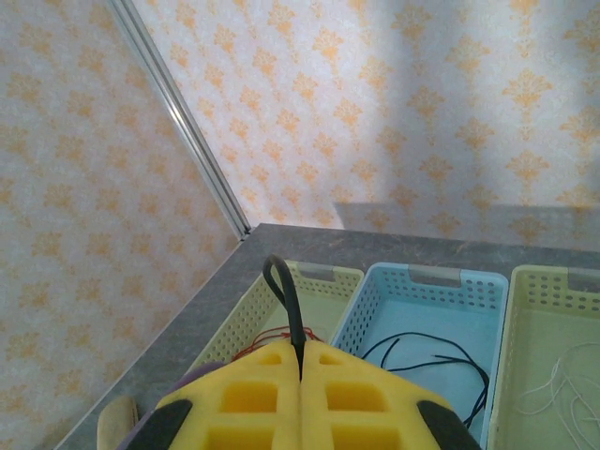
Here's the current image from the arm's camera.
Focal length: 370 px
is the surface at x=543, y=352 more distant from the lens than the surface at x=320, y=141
No
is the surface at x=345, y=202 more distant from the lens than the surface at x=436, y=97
Yes
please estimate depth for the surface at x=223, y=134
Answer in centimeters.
88.4 centimetres
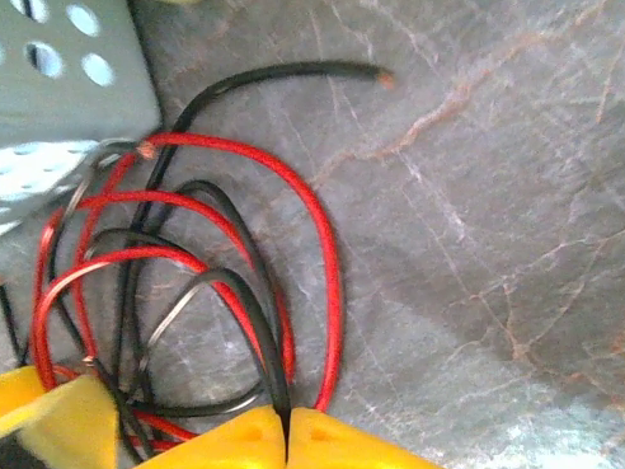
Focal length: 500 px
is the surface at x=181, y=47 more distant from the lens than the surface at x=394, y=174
Yes
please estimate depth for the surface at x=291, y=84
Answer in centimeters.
12.9 centimetres
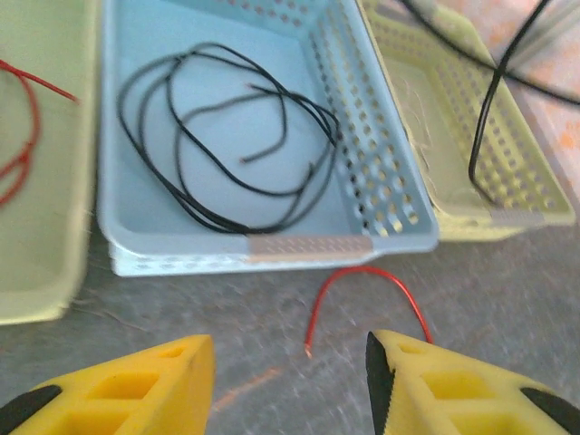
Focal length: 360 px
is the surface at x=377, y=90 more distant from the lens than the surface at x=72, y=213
Yes
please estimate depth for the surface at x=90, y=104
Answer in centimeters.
16.6 centimetres
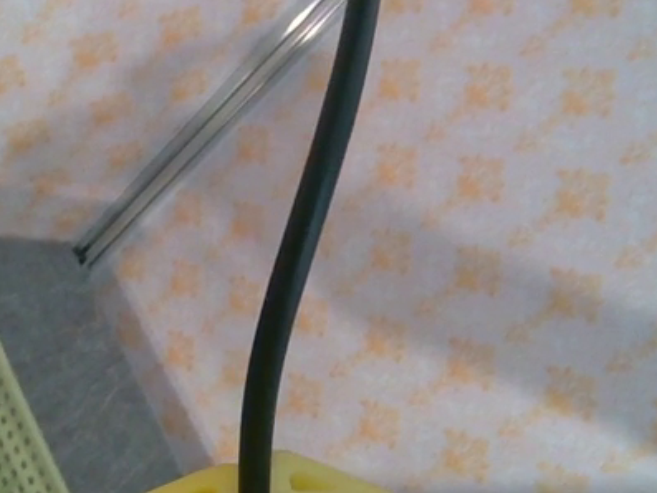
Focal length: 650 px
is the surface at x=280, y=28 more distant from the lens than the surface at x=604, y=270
Yes
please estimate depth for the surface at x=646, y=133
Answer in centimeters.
61.6 centimetres
